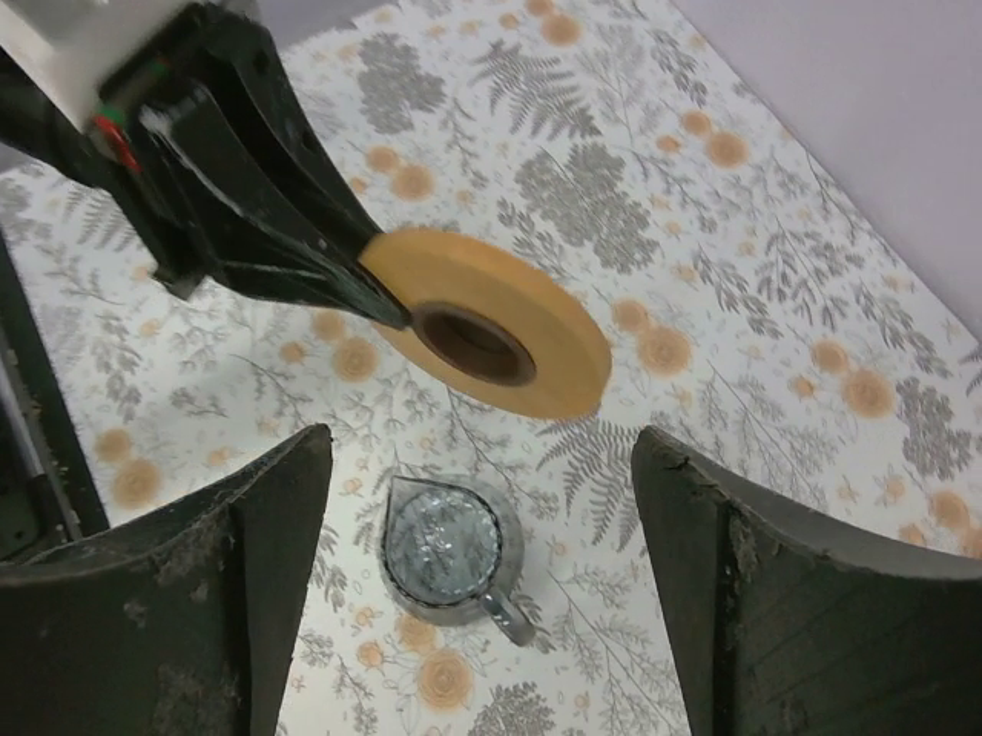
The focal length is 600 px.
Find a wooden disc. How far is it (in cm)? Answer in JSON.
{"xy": [496, 330], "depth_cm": 24.1}
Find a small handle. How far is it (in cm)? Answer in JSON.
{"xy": [507, 614], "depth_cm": 37.3}
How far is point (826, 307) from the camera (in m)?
0.526
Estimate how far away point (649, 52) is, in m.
0.616
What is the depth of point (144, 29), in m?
0.186
